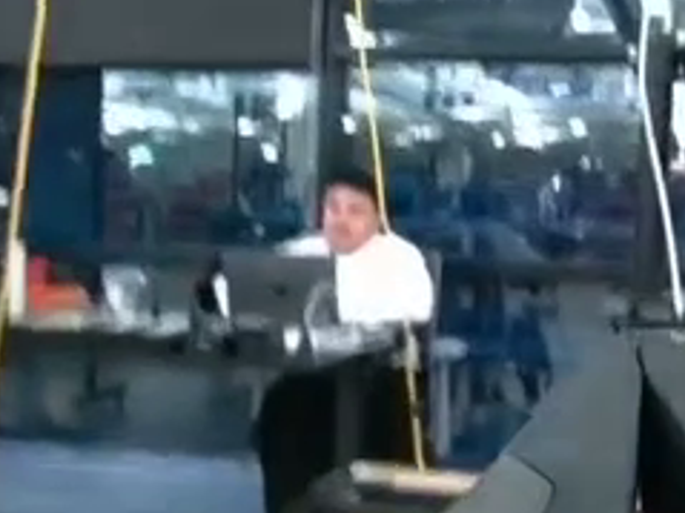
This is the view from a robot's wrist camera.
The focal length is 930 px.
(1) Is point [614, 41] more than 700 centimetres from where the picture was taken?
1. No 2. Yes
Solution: 1
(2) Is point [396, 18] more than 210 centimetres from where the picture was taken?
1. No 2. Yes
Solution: 2
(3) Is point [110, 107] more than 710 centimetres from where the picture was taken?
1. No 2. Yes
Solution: 1
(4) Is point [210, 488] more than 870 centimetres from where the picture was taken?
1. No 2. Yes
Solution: 1
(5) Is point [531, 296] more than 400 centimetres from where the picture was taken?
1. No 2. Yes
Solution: 1
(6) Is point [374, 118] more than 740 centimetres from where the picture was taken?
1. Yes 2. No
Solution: 2
